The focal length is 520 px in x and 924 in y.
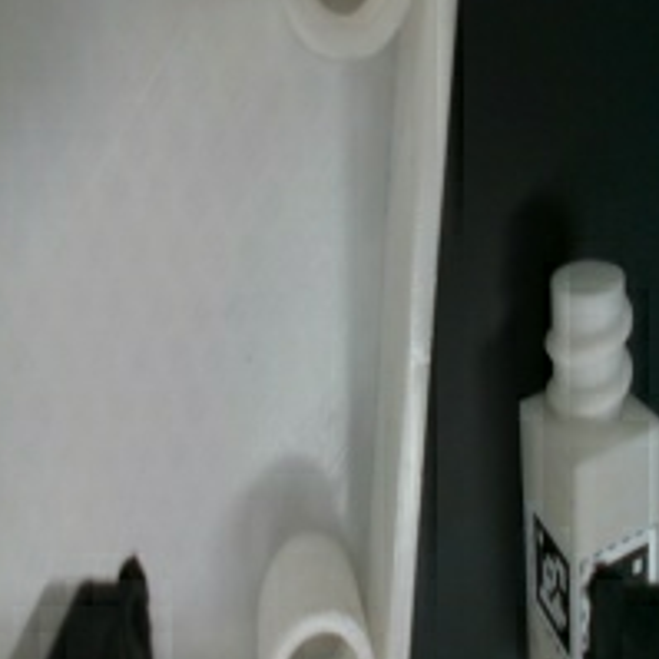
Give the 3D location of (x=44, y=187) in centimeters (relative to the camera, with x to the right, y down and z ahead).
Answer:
(-7.5, -2.1, 13.9)

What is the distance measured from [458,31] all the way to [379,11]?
30 mm

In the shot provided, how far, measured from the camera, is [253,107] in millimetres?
146

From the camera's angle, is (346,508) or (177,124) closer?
(177,124)

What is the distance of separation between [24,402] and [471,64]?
0.456ft

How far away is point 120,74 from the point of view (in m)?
0.138

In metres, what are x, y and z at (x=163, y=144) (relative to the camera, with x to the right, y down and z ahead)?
(-0.045, -0.028, 0.143)

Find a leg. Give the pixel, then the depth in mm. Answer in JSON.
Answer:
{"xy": [591, 435], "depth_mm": 152}

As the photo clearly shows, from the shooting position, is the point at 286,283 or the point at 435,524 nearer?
the point at 286,283

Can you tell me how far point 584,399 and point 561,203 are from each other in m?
0.038

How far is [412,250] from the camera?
15.3 centimetres

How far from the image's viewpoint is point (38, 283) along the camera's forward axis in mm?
142

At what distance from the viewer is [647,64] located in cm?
16.7

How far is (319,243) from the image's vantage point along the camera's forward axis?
6.13 inches

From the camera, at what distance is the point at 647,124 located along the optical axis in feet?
0.559

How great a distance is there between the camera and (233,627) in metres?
0.170

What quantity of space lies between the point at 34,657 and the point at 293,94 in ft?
0.340
